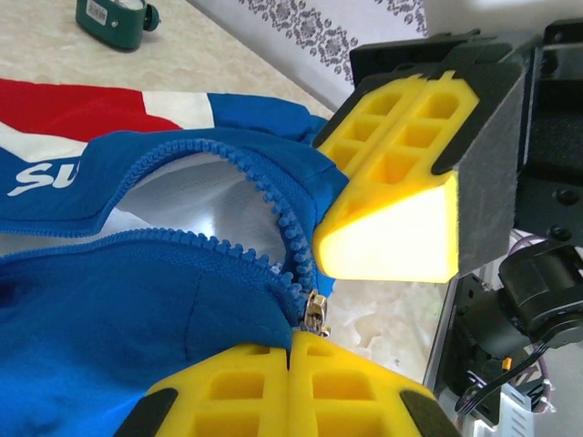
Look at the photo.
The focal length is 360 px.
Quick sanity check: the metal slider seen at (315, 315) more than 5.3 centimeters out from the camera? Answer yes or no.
yes

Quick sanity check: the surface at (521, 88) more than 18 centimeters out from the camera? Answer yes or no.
no

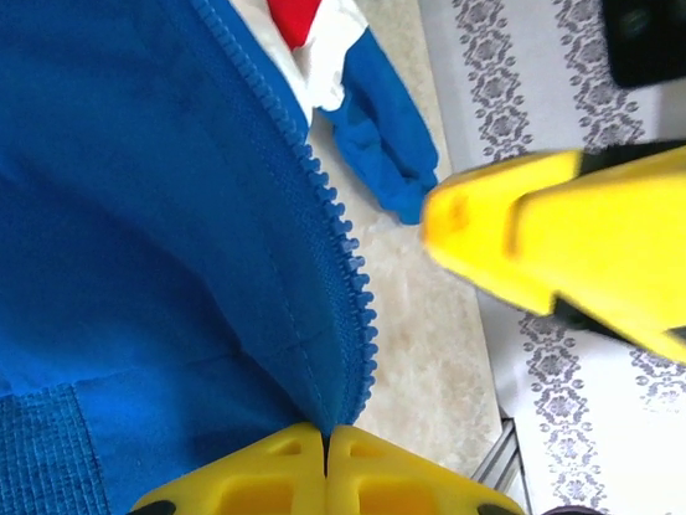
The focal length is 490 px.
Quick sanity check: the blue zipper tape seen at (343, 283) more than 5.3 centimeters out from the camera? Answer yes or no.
yes

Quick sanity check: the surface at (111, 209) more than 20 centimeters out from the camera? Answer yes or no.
no

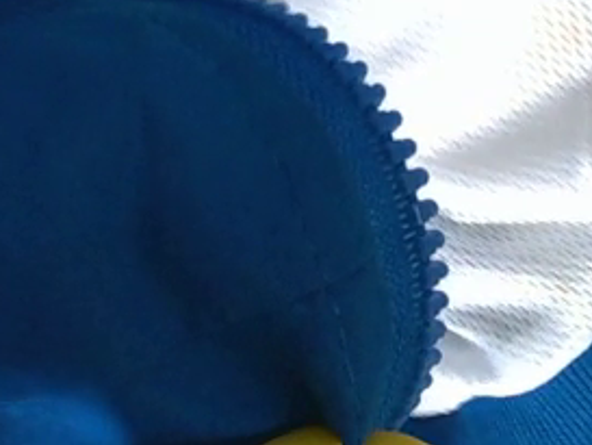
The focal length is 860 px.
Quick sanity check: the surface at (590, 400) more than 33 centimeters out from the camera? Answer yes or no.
no

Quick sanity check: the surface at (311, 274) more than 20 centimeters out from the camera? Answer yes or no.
no

